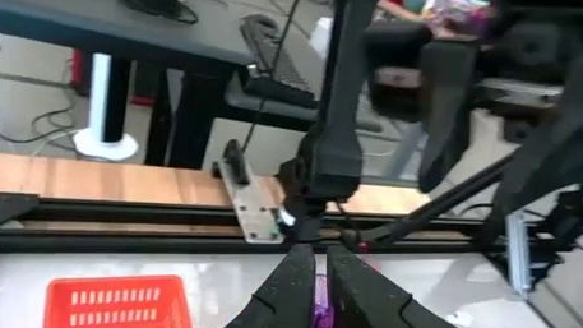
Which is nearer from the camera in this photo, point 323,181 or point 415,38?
point 415,38

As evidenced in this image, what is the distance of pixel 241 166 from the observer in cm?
63.1

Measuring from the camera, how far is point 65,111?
2127 millimetres

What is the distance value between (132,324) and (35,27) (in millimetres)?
522

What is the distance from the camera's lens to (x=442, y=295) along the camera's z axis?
589 millimetres

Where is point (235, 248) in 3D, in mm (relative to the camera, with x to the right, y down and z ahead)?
(-72, 108, 522)

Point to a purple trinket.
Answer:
[319,322]

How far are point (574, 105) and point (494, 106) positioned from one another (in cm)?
5.1

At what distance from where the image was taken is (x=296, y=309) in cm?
6.8

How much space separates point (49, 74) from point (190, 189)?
225.1 centimetres

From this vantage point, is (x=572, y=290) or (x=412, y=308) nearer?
(x=412, y=308)

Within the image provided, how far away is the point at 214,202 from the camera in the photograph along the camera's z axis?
1.946ft

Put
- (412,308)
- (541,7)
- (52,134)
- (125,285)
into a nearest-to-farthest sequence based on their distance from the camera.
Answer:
1. (412,308)
2. (541,7)
3. (125,285)
4. (52,134)

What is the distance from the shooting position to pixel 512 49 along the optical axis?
21.0 centimetres

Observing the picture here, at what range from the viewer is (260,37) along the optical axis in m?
1.034

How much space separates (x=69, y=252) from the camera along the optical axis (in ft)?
1.429

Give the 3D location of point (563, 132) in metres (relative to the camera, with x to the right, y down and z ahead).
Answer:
(0.112, -0.013, 0.172)

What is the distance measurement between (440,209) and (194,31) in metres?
0.537
